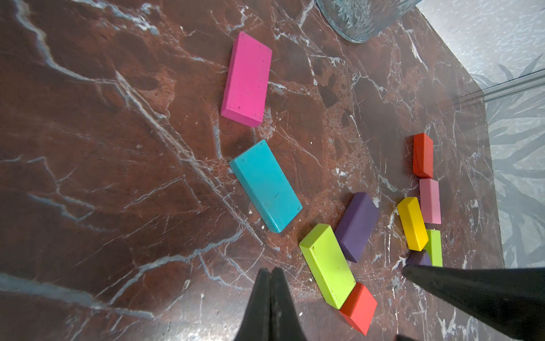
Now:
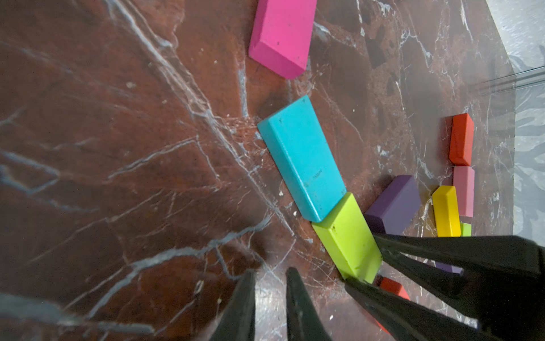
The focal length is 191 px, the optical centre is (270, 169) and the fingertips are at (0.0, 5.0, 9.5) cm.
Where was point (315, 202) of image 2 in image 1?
[274, 217]
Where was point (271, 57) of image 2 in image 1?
[236, 116]
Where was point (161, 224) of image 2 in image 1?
[158, 238]
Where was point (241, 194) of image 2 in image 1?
[217, 214]
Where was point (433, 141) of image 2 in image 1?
[393, 159]
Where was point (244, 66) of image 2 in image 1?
[217, 123]
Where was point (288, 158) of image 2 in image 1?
[250, 186]
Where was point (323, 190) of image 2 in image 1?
[281, 208]
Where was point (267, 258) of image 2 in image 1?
[240, 263]
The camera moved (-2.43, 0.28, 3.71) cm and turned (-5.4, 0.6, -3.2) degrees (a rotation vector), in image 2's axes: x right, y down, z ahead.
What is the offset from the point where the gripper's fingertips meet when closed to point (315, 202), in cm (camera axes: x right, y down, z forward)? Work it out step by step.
Same point in image 1: (274, 217)
Lens distortion: small
Corrected for the turn = (274, 217) rotated by (5.4, -0.6, 3.2) degrees = (270, 198)
Disparity in x = 270 − 315 = -45 px
Pixels from centre = 270 − 270 = 0 px
Depth = (focal length × move right − pixels from centre × move ahead) / disparity = (191 × (-2.43) − 0 × 3.71) / (-45) = (-464.13 − 0) / (-45) = -464.13 / (-45) = 10.3 cm
Right of the camera ≈ 2.4 cm
Down from the camera ≈ 1.6 cm
From the fingertips = (right, down, depth) − fingertips = (2.4, 1.6, 10.3) − (0.0, 5.0, 9.5) = (2.4, -3.4, 0.8) cm
If I closed now, would that point be between the fingertips? no
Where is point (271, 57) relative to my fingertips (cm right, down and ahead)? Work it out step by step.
Same point in image 1: (236, 116)
Lens distortion: small
Corrected for the turn = (236, 116) rotated by (5.4, -0.6, 3.2) degrees = (236, 94)
Disparity in y = 94 − 57 = 37 px
Pixels from centre = 94 − 169 = -75 px
Depth = (focal length × move down − pixels from centre × move ahead) / disparity = (191 × 0.28 − (-75) × 3.71) / 37 = (53.48 − (-278.25)) / 37 = 331.73 / 37 = 9.0 cm
Right of the camera ≈ 0.0 cm
Down from the camera ≈ -4.9 cm
From the fingertips = (right, down, depth) − fingertips = (0.0, -4.9, 9.0) − (0.0, 5.0, 9.5) = (0.0, -9.9, -0.5) cm
If I closed now, would that point be between the fingertips? no
